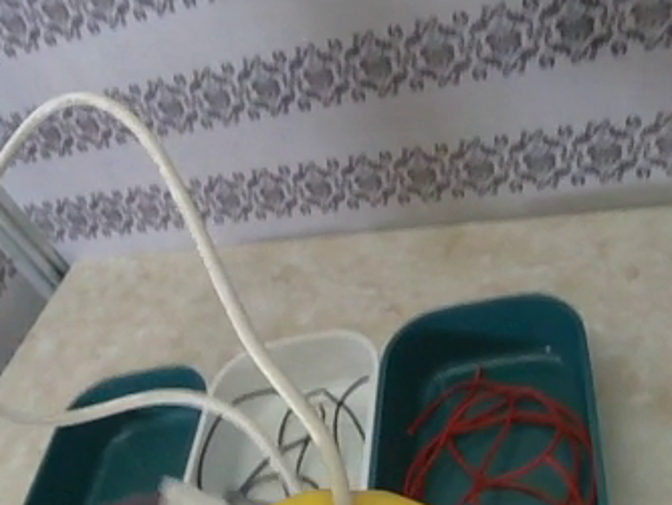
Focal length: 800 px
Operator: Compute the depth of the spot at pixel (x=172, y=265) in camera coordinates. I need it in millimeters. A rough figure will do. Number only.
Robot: 992
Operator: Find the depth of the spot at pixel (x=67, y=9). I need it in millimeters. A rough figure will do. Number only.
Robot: 775
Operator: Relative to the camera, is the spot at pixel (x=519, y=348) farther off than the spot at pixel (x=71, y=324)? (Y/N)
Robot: N.
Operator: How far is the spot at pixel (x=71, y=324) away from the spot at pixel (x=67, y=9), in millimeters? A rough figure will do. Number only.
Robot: 400
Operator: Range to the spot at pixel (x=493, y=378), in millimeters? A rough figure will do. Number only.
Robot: 677
